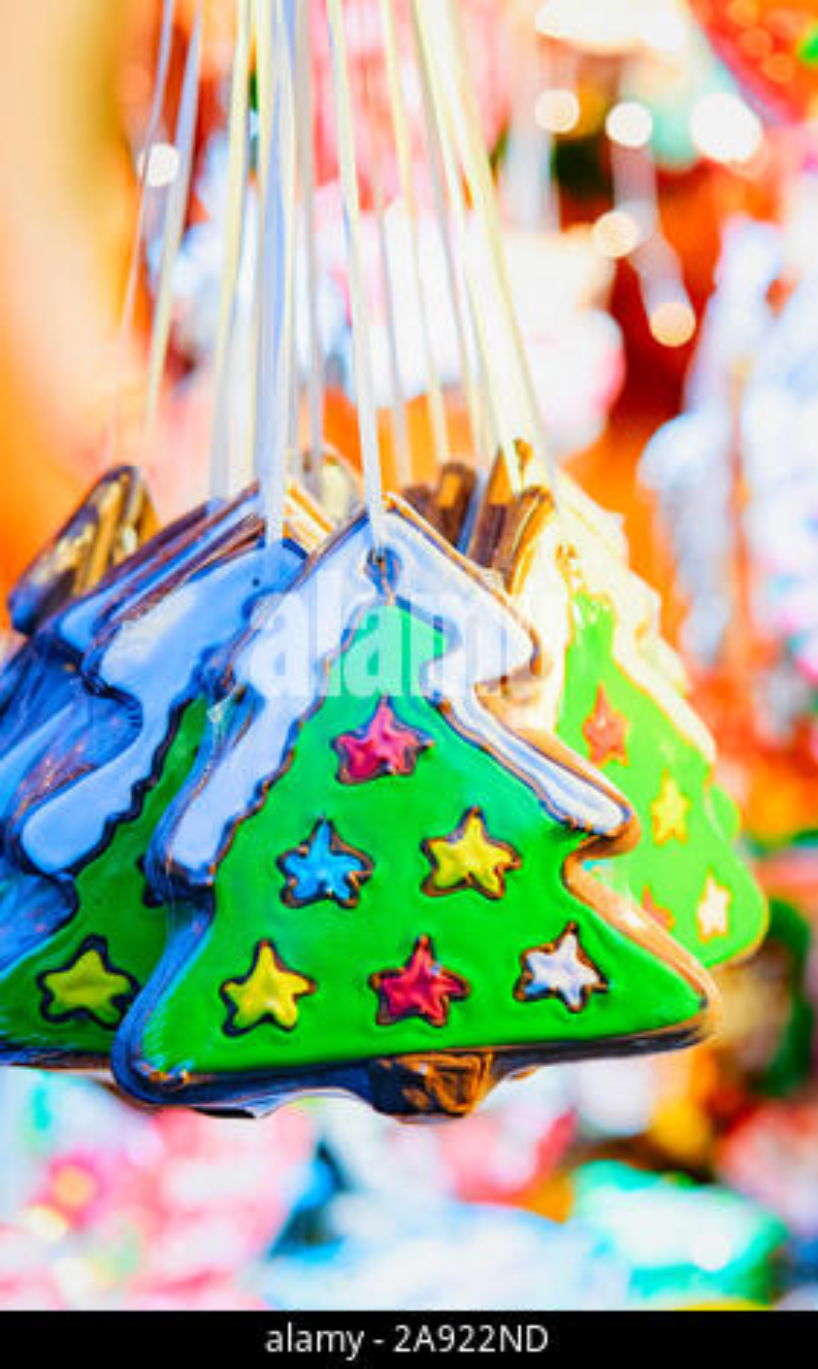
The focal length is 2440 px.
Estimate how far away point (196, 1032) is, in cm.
40.8
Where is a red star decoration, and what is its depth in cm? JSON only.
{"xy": [417, 988], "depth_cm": 41.1}
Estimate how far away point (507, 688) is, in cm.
43.0
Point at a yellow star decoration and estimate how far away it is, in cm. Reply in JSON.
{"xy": [470, 860], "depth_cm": 41.3}
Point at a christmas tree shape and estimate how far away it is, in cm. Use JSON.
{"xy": [391, 863], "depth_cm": 41.3}
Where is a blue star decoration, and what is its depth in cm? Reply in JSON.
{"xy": [324, 869], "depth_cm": 41.3}
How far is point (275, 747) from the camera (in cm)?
41.4
